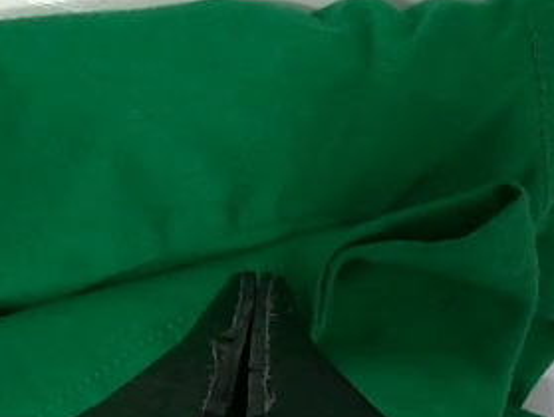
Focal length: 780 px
Of the two, point (183, 294) and point (535, 20), the one nearest the camera is point (535, 20).
The vector from point (427, 392) to point (535, 20) has a length of 8 cm.
Point (370, 263) has a depth from the camera of 15 cm.
Along the camera's viewing axis, point (286, 350) is 10 cm out.
The z-distance from the camera to point (278, 193) is 16 cm.
A straight line from point (278, 193) to point (183, 294) would be 3 cm long.
The camera sees point (356, 247) at a depth of 15 cm.
